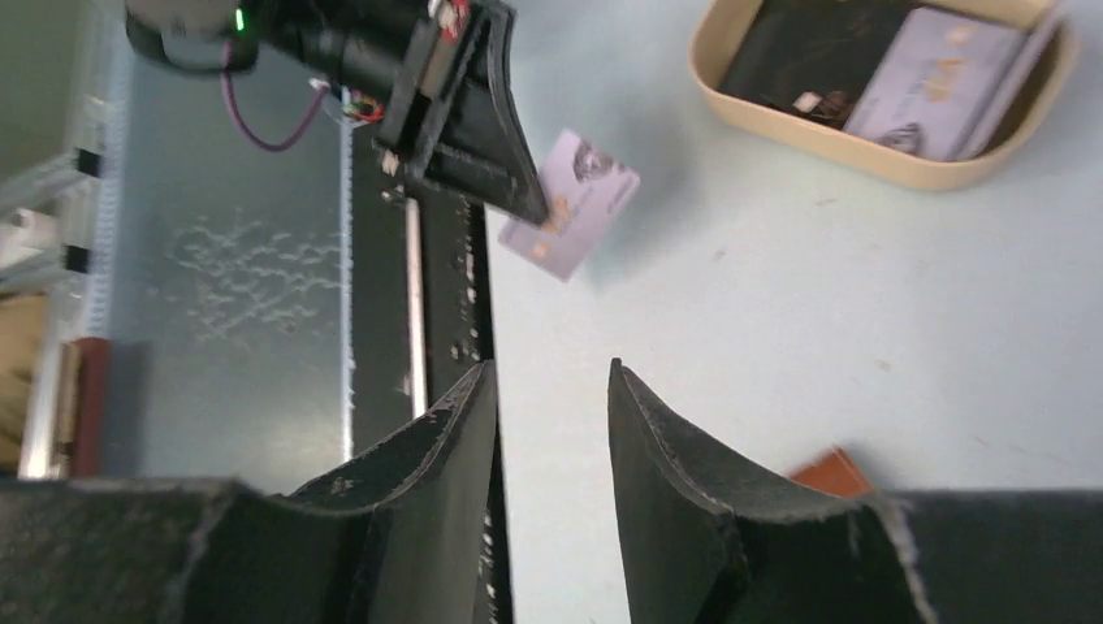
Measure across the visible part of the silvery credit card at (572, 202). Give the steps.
True span ≈ 7.8 cm
Edges: (534, 263), (604, 153)
Span in pixels = √((604 − 534)² + (263 − 153)²) = 130 px
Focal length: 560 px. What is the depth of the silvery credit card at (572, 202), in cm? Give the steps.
Depth = focal length × true span / span in pixels = 560 × 7.8 / 130 = 33.6 cm
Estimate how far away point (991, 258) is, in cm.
30.6
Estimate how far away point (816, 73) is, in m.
0.331
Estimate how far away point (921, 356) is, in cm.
31.1
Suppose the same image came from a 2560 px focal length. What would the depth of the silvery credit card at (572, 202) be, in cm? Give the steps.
Depth = focal length × true span / span in pixels = 2560 × 7.8 / 130 = 153.6 cm
